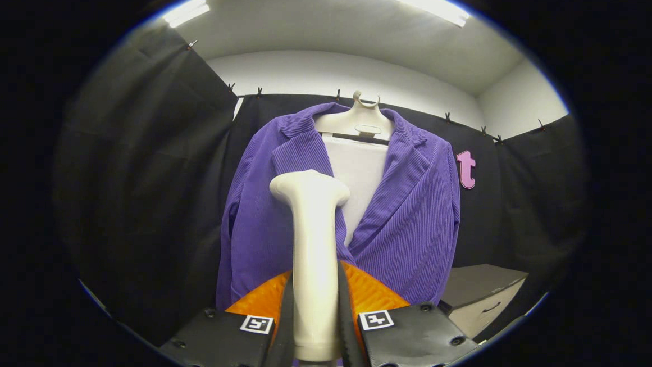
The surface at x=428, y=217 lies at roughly 25.2 centimeters from the camera.
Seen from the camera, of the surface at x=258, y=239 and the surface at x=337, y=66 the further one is the surface at x=337, y=66.
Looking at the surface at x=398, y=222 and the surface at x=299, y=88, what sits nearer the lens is the surface at x=398, y=222.
